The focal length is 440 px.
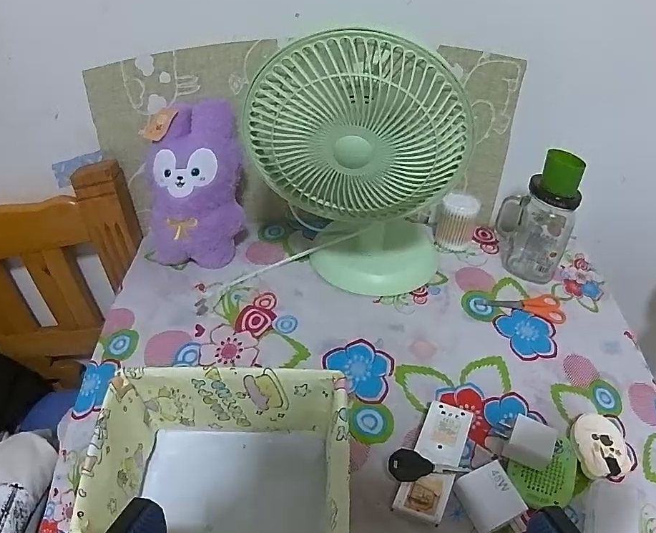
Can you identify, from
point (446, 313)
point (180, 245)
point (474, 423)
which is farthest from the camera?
point (180, 245)

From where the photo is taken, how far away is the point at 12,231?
0.608 metres

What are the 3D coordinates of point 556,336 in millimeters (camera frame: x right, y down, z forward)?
(290, 76, 501)

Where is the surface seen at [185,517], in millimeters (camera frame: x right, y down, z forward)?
(-129, 212, 323)

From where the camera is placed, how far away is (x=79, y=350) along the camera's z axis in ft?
2.622

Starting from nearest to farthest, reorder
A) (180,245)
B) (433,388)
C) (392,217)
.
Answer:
(433,388), (392,217), (180,245)

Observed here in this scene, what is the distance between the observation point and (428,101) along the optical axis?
0.361 meters

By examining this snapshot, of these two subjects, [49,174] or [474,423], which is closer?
[474,423]

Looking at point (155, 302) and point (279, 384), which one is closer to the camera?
point (279, 384)

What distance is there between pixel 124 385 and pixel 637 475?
20.52 inches

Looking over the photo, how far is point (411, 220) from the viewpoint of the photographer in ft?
2.293

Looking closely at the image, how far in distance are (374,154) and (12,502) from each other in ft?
2.110

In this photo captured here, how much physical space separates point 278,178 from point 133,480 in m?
0.323

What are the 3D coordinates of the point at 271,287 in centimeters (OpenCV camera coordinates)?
(-7.3, 2.6, 57.0)

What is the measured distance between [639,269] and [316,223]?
0.659m

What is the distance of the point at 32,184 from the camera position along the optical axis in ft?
2.009

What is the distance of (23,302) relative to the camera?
0.737 meters

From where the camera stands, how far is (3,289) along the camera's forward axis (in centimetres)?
69.4

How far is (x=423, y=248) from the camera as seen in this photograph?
0.601 m

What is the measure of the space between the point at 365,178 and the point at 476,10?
0.317 meters

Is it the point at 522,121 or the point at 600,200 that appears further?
the point at 600,200

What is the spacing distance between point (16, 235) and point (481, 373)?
73.9 cm

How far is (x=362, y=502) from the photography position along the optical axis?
1.126 ft
